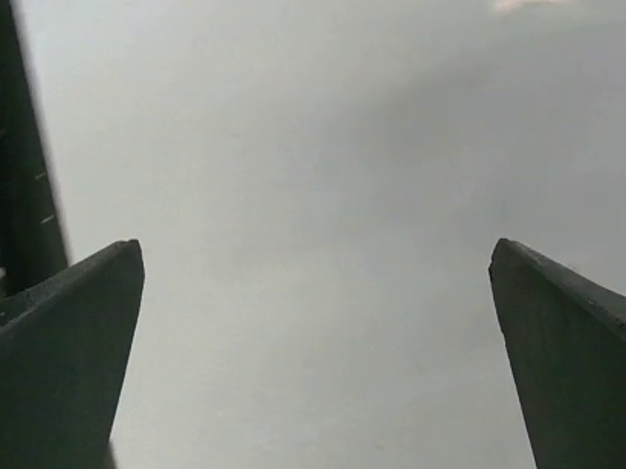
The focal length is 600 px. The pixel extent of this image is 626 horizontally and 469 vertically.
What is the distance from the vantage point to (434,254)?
11.65 inches

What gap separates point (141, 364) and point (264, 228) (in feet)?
0.314

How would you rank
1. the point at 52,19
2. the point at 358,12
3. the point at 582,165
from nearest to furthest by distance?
the point at 582,165 < the point at 358,12 < the point at 52,19

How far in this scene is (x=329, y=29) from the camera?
1.033 feet

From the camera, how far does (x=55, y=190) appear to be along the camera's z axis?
33.4 centimetres

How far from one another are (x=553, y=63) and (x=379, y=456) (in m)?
0.212

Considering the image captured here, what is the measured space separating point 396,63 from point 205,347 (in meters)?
0.177

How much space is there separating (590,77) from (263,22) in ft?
0.571

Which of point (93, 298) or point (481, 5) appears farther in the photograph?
point (481, 5)

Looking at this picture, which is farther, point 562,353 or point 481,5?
point 481,5

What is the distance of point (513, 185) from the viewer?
0.292 m

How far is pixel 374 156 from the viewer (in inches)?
11.99

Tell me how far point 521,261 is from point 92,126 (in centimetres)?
27.5

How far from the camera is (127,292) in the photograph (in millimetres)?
140

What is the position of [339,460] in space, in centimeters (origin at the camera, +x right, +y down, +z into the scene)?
(1.3, 10.8, 29.6)

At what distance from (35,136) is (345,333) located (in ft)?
0.687

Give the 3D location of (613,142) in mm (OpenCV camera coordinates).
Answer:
(147, -45, 286)

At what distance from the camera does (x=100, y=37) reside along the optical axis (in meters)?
0.338

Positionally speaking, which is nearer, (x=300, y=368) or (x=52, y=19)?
(x=300, y=368)

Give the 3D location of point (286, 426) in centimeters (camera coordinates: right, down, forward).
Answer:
(-1.4, 9.4, 30.2)

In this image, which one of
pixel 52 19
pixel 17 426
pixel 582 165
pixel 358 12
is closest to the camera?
pixel 17 426

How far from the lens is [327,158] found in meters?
0.309

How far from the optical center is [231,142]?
1.045 feet
